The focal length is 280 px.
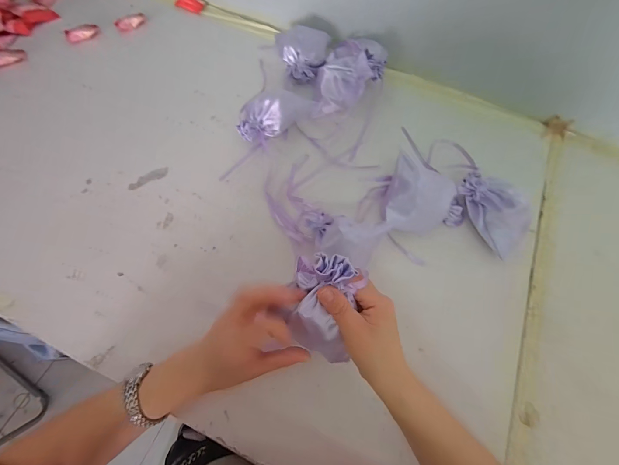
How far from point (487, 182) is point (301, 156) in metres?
0.30

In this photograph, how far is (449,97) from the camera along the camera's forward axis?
2.010ft

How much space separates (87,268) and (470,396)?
0.54 m

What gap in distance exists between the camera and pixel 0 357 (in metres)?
0.97

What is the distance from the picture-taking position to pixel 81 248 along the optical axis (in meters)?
0.41

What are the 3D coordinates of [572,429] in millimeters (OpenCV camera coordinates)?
(349, 261, 373)

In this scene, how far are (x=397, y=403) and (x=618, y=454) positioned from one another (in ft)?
1.08

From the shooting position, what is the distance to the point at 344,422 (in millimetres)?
339

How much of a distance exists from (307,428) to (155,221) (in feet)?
1.16

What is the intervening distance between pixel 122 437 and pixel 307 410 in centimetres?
19.6

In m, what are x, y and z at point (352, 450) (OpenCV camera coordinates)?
(0.051, 0.255, 0.330)

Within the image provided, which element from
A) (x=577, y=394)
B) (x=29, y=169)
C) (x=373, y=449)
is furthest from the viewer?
(x=29, y=169)

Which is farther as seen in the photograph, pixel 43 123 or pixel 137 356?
pixel 43 123

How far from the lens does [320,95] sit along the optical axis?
0.49m

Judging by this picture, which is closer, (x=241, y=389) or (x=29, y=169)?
(x=241, y=389)

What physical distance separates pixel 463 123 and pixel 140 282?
0.66 metres

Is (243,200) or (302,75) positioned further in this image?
(302,75)

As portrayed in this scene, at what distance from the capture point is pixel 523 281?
41.8 centimetres

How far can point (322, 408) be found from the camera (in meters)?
0.34

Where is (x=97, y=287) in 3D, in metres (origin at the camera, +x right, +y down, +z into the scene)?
(-0.291, 0.075, 0.388)

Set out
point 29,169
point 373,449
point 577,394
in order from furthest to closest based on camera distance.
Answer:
point 29,169 > point 577,394 > point 373,449

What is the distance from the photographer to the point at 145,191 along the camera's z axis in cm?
45.1

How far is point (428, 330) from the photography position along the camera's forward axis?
1.250ft
